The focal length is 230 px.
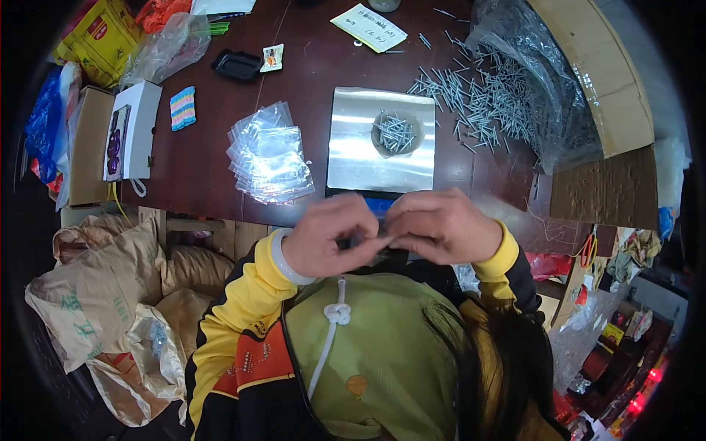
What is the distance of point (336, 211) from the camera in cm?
19.3

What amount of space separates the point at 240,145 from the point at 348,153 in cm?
45.3

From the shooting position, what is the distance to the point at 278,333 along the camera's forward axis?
20.0 cm

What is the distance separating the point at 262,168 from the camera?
353 mm

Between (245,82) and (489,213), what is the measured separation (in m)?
0.531

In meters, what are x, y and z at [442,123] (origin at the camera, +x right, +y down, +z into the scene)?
(0.158, -0.169, 0.355)

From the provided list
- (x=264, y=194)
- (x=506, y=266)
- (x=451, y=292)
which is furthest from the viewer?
(x=451, y=292)

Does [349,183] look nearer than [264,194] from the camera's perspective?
Yes

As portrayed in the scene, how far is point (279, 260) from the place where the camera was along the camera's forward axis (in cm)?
22.3

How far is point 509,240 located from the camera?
0.681ft

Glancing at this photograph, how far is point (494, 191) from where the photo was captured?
0.375m

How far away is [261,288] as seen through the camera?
23.0cm

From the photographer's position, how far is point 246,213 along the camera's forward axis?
36.7cm

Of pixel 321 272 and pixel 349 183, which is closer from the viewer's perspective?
pixel 321 272

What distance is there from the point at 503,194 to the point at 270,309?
1.490ft

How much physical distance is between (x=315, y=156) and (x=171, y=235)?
76.5 centimetres

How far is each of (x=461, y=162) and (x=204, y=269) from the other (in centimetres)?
80.3

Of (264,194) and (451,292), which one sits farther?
(451,292)

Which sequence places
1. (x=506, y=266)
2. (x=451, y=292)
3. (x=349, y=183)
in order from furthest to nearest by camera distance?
1. (x=451, y=292)
2. (x=349, y=183)
3. (x=506, y=266)

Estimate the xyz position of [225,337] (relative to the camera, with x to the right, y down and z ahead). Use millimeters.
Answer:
(-175, 163, 243)

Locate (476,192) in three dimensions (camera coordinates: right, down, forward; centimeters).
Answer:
(22.8, -5.1, 37.4)

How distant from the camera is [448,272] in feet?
1.500

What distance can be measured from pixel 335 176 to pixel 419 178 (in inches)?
5.03
